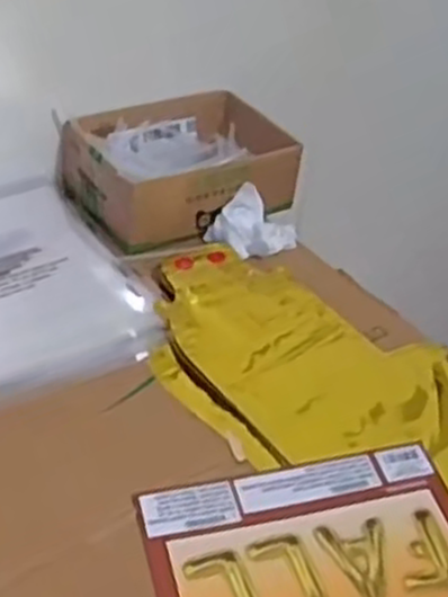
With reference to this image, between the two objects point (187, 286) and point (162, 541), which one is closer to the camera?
point (162, 541)

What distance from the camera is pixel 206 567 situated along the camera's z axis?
20.48 inches

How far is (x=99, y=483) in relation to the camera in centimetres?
55.0

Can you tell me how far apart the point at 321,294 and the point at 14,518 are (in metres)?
0.32

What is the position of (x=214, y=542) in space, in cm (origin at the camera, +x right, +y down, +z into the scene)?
(-0.6, 13.9, 53.2)

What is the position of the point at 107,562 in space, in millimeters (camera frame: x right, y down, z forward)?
(-66, 145, 512)

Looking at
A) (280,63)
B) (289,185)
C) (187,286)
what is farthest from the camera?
(280,63)

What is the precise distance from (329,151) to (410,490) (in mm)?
1045

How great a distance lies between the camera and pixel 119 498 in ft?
1.79

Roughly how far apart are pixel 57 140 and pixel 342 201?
883 millimetres

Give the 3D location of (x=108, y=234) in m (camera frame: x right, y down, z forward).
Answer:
(-0.099, -0.056, 0.745)

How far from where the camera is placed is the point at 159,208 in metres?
0.72

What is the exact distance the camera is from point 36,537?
51.6 centimetres

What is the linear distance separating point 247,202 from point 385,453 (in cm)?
26.6

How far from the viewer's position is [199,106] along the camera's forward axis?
85.0 cm

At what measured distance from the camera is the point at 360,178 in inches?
60.34

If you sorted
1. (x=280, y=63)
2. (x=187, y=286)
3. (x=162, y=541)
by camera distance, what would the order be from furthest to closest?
(x=280, y=63) > (x=187, y=286) > (x=162, y=541)

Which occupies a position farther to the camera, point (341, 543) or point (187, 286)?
point (187, 286)

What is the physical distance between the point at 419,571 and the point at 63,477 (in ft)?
0.70

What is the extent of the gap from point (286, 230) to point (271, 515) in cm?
29.4

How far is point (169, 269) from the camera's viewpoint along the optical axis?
70.3 cm

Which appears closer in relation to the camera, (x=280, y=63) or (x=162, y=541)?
(x=162, y=541)

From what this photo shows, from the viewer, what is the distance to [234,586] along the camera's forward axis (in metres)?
0.51
